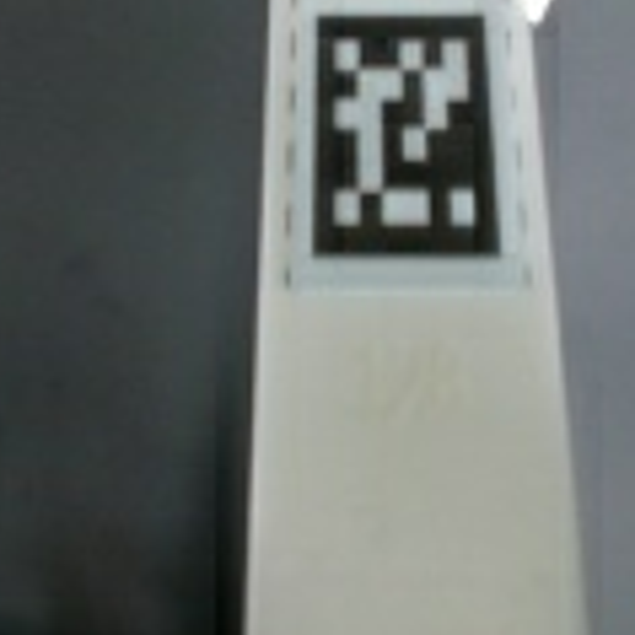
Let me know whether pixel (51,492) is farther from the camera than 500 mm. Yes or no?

no

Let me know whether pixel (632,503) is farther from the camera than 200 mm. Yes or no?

yes

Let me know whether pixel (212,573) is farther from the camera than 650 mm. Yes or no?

no

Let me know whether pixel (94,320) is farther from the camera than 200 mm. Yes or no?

yes

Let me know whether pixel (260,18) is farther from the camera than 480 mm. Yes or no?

no

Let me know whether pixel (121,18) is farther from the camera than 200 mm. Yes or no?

yes

